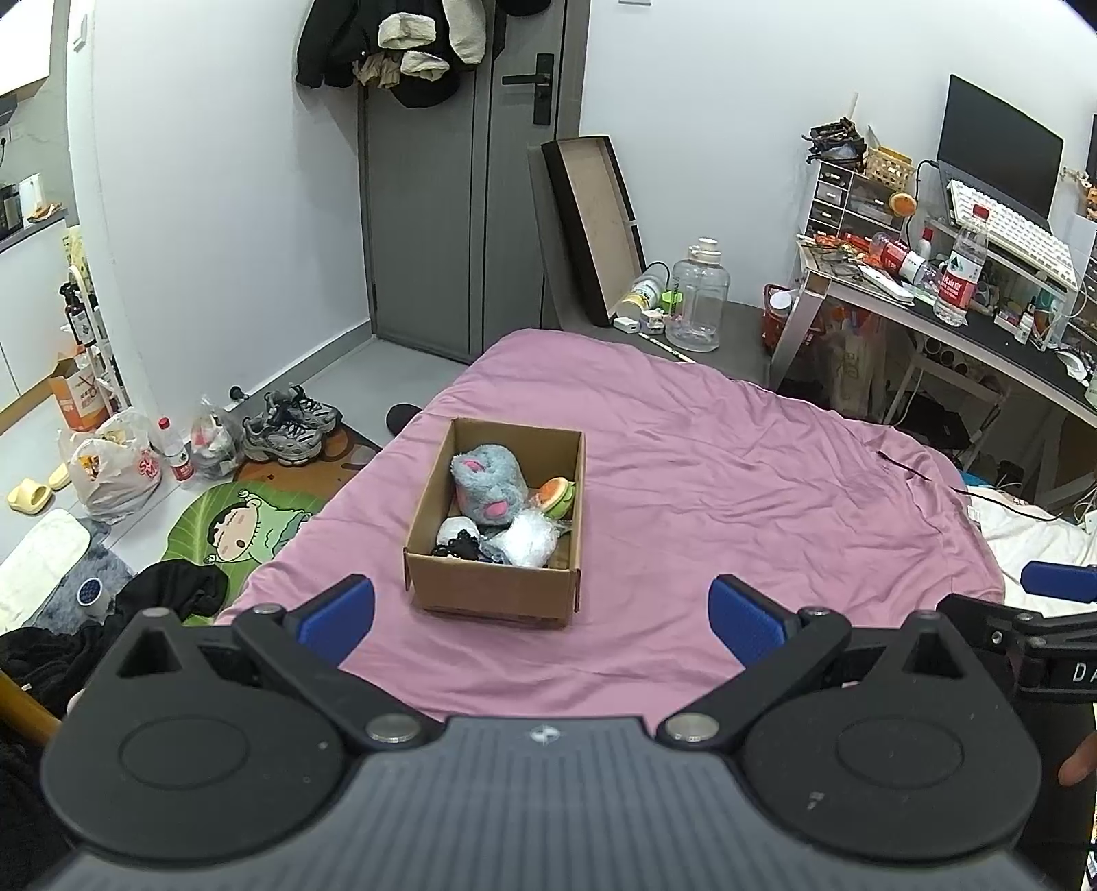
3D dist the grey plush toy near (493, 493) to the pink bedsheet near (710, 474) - 0.311 meters.
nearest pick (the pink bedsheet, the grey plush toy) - The grey plush toy.
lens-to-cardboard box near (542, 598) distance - 0.457 meters.
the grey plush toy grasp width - 0.075 meters.
